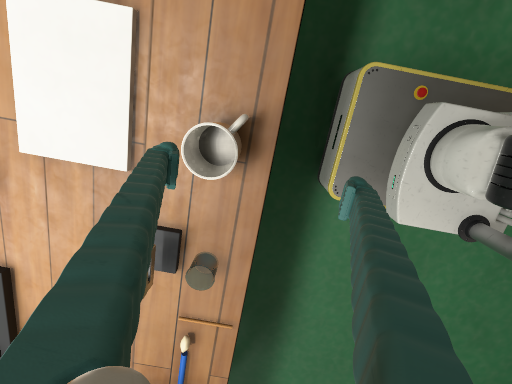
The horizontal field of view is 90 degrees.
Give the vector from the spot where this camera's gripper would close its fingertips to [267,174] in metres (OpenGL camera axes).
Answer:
(0.017, 0.019, -0.204)

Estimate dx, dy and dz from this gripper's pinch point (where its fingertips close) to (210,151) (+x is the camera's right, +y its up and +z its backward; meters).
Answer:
(-0.093, 0.062, -0.188)

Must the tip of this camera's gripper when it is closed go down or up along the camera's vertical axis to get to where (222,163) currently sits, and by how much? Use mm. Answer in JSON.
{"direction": "up", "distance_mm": 40}

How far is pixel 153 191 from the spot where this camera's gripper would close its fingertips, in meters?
0.16

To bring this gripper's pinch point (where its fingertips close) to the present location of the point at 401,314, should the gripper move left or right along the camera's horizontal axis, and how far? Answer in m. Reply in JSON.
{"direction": "right", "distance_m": 0.042}

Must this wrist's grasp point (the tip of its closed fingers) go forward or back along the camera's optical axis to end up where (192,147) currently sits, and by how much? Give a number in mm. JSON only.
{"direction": "forward", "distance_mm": 146}

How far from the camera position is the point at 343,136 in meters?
0.96

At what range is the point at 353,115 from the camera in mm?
934

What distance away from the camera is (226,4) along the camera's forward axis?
0.43 metres

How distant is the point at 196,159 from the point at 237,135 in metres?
0.09

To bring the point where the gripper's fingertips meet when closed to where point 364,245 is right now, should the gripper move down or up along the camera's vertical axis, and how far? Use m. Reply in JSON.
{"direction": "down", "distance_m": 0.045}

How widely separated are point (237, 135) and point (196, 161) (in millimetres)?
86

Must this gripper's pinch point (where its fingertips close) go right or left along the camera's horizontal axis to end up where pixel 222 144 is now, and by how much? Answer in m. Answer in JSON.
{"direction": "left", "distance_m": 0.070}

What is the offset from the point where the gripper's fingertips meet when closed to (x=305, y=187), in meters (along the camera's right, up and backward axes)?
(0.248, 0.007, -1.005)

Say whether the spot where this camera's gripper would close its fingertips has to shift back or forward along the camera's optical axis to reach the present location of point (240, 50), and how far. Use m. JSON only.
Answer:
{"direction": "forward", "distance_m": 0.142}

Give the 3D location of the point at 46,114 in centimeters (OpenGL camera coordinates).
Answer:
(-38.6, 14.3, -47.1)

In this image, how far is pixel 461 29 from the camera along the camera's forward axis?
42.84 inches

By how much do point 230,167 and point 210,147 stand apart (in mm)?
96

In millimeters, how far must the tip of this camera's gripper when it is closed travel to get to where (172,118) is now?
271

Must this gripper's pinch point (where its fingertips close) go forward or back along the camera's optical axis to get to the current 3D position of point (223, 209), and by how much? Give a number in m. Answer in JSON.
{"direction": "forward", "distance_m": 0.228}
